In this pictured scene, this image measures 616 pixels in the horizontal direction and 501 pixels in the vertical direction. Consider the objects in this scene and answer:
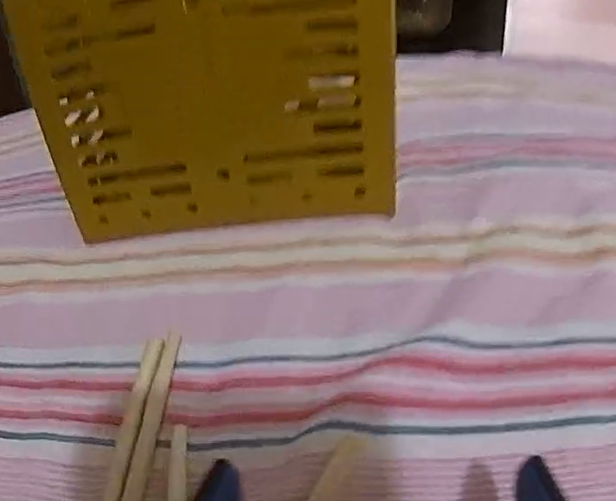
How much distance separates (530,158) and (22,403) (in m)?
0.254

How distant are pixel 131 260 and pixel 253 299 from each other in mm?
68

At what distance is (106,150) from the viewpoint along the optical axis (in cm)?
21.7

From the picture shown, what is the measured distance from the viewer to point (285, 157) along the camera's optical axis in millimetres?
221

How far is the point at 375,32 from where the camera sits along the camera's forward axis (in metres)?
0.187

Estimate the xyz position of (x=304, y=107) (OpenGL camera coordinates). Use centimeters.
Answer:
(-0.2, 5.7, -20.8)

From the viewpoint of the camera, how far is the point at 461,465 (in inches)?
5.30

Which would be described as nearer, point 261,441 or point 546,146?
point 261,441

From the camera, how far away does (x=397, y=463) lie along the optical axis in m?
0.138

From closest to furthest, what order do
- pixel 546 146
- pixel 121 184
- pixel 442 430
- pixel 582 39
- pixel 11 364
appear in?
pixel 442 430, pixel 11 364, pixel 121 184, pixel 546 146, pixel 582 39

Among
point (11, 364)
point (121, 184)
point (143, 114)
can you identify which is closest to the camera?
point (11, 364)

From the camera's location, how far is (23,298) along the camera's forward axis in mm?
216

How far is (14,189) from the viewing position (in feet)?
0.965

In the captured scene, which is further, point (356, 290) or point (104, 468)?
point (356, 290)

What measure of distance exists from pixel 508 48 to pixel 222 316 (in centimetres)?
94.2

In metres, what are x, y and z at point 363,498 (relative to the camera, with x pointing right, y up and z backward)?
(0.014, -0.066, -0.131)

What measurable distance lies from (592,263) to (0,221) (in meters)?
0.299

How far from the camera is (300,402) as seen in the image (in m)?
0.158

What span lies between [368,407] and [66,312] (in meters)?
0.132

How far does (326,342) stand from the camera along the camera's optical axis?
17.6 centimetres

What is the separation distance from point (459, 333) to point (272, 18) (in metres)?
0.131

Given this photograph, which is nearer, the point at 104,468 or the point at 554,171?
the point at 104,468

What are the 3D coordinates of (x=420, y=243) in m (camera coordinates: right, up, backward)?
(0.045, 0.003, -0.212)
